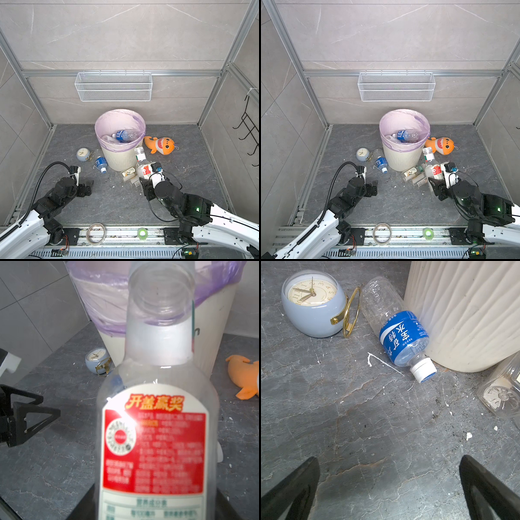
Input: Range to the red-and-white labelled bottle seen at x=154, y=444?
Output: 58 mm
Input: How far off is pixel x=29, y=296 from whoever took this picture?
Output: 682 mm
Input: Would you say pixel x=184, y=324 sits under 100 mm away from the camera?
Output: yes
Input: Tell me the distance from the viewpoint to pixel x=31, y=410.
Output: 303 mm
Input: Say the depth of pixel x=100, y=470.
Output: 65 mm
